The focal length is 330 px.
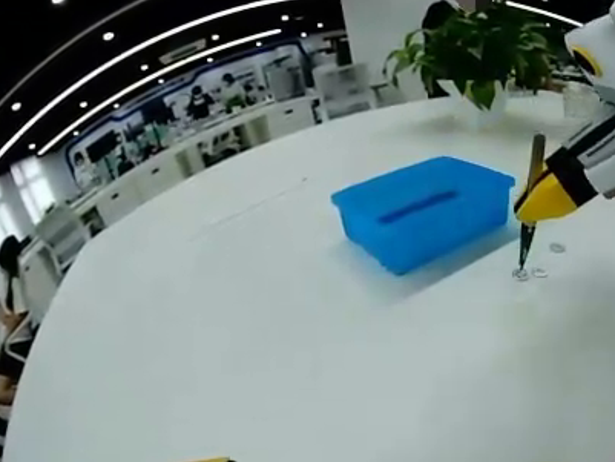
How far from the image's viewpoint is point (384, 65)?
3.004 m

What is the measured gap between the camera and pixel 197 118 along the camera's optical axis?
17.106 ft

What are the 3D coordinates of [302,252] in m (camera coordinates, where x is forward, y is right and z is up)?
(0.374, -0.005, -0.025)

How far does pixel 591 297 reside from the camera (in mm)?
188

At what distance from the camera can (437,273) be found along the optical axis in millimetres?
271

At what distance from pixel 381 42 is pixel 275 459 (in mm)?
3558

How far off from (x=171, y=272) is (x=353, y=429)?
1.223 ft

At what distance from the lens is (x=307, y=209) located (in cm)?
47.9

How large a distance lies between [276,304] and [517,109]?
100.0 cm

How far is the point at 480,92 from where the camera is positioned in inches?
23.10

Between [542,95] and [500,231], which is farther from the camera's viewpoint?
[542,95]

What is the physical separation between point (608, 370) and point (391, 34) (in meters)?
3.416

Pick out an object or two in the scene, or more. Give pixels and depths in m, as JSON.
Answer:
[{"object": "plant", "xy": [482, 48], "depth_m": 0.511}]

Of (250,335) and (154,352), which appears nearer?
(250,335)

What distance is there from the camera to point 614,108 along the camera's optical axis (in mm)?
144

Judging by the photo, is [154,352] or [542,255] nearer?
[542,255]

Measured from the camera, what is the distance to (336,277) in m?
0.313

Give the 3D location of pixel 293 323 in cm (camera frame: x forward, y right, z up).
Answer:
(27.5, -1.3, -7.9)
